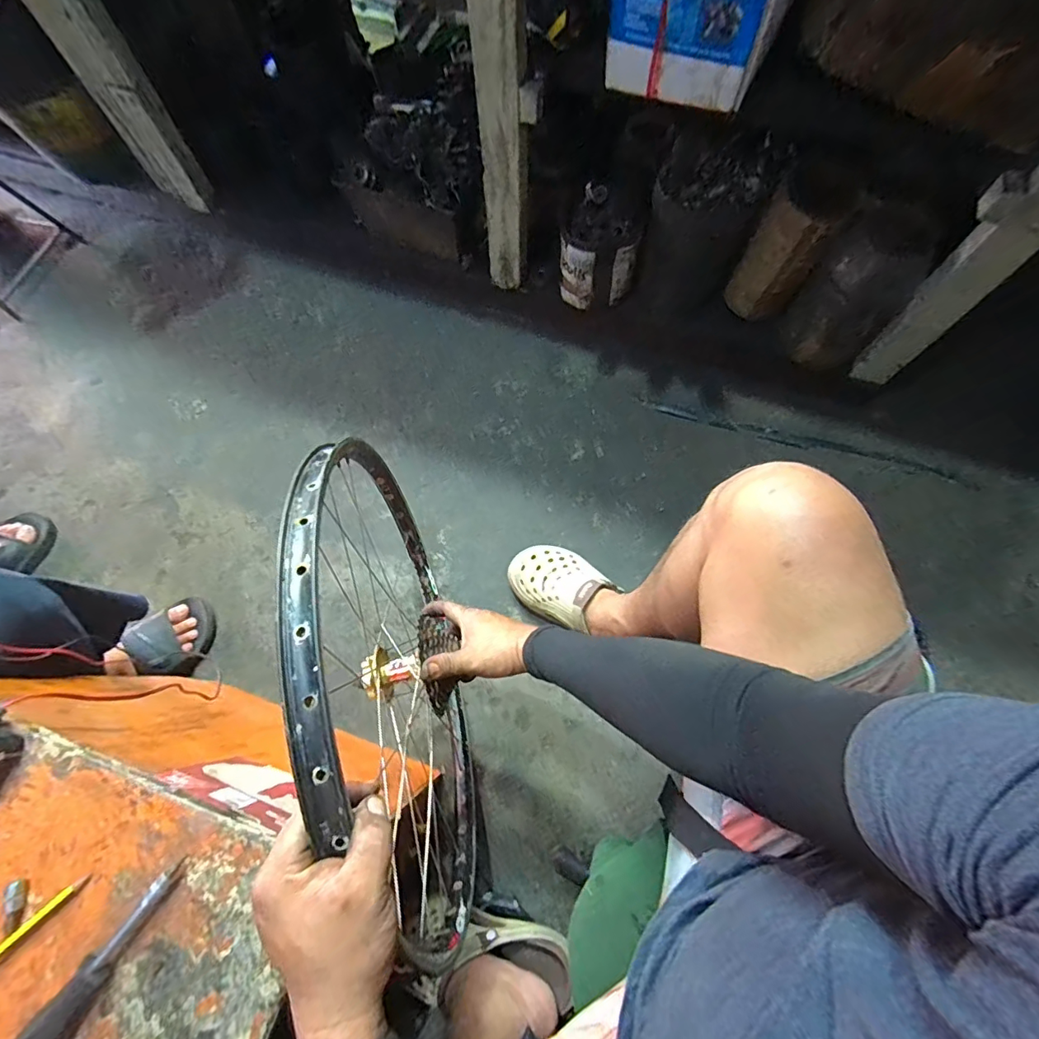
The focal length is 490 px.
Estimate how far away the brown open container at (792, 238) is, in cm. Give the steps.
Endpoints: (839, 164), (734, 315)
Real size ~ 32.3 cm
Apparent size = sqrt((839 - 734)**2 + (315 - 164)**2) = 184 px
Depth = focal length * real size / apparent size = 490 * 32.3 / 184 = 86.0 cm
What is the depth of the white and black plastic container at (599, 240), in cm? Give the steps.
Endpoints: (610, 180), (582, 311)
Real size ~ 25.0 cm
Apparent size = sqrt((610 - 582)**2 + (311 - 180)**2) = 134 px
Depth = focal length * real size / apparent size = 490 * 25.0 / 134 = 91.4 cm
